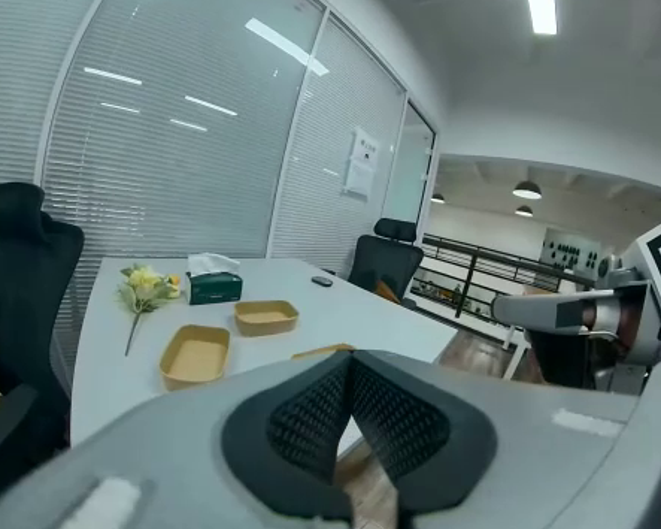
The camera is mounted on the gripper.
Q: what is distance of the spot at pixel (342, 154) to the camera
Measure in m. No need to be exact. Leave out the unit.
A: 1.41
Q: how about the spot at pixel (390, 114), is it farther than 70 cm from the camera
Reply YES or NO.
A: YES
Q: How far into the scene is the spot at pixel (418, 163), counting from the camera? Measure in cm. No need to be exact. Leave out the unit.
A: 229
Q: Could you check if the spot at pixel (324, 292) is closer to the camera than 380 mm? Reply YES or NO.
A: NO
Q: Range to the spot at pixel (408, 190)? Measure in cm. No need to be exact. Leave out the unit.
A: 225
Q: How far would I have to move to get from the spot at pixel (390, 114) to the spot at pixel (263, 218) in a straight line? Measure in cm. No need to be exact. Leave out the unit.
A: 142
